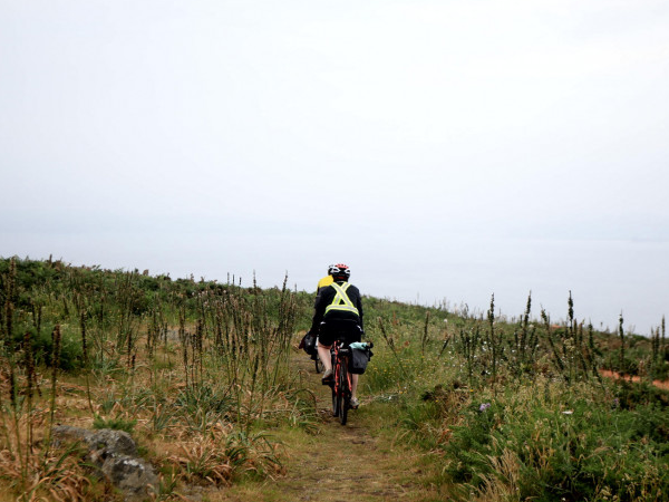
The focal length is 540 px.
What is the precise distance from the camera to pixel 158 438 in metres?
5.55

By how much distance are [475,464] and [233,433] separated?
2.61 meters

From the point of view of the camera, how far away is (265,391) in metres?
8.13

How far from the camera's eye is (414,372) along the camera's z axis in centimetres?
919

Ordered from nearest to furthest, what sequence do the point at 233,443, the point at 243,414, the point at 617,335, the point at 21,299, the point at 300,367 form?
the point at 233,443 → the point at 243,414 → the point at 21,299 → the point at 300,367 → the point at 617,335

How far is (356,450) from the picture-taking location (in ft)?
24.2

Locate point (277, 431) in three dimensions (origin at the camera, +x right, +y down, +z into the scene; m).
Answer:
(-0.80, 2.51, 7.47)

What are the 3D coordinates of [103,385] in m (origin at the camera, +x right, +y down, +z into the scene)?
(-2.96, 1.73, 6.88)

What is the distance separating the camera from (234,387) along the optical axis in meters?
7.73

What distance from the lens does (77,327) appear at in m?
9.56

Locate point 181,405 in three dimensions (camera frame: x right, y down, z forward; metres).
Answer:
(-1.91, 1.93, 6.67)

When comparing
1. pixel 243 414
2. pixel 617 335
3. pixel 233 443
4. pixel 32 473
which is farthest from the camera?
pixel 617 335

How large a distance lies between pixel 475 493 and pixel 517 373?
109 inches

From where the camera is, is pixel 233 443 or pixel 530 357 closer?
pixel 233 443

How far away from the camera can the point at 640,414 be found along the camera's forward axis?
5.47 m

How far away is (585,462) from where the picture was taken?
4193mm

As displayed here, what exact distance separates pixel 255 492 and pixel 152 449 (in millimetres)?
1095

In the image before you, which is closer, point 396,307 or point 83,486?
point 83,486

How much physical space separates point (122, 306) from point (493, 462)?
6.10m

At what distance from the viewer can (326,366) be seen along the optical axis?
29.8ft

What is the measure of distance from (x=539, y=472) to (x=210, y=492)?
3.00m

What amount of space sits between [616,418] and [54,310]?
401 inches

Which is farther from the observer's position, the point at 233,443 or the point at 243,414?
the point at 243,414
